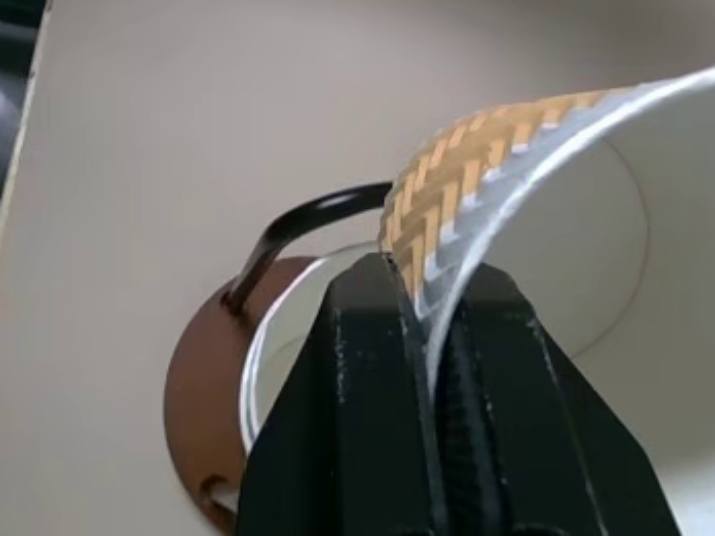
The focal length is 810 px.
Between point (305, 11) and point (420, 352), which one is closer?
point (420, 352)

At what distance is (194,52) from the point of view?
1.020ft

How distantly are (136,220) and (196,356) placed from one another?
0.05 metres

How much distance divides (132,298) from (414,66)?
149 millimetres

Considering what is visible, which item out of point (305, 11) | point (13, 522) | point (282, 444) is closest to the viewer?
point (282, 444)

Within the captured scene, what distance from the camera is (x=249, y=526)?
0.207 ft

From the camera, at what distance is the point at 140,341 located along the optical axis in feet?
0.94

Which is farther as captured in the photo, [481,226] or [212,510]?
[212,510]

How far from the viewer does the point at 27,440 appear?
269 millimetres

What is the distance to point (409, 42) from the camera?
1.107ft

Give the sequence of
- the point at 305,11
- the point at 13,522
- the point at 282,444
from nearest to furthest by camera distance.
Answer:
1. the point at 282,444
2. the point at 13,522
3. the point at 305,11

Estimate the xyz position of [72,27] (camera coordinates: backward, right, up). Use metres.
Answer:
(-0.299, -0.109, 0.092)

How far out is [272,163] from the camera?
1.020 feet

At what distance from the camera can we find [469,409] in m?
0.07

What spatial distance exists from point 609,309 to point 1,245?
0.699 feet

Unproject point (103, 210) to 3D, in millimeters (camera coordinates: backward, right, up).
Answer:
(-289, -92, 21)

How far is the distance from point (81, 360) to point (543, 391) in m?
0.24

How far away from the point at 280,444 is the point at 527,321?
0.078 ft

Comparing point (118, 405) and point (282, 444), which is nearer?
point (282, 444)

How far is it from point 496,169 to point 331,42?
0.26 meters

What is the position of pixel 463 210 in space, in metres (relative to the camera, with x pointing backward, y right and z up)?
(-0.079, 0.010, 0.006)

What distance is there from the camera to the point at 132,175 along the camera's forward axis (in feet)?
0.97

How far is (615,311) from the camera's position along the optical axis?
5.88 inches
